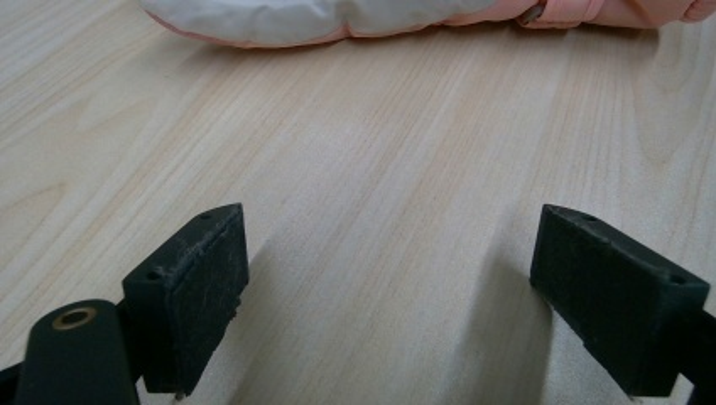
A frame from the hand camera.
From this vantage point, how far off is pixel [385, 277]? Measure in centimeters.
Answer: 10.4 cm
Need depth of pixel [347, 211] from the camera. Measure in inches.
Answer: 4.5 in
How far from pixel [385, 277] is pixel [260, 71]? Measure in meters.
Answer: 0.093 m
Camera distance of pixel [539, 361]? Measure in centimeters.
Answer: 9.4 cm
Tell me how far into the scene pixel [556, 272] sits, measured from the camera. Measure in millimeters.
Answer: 83 mm
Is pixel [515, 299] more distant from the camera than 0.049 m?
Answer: yes
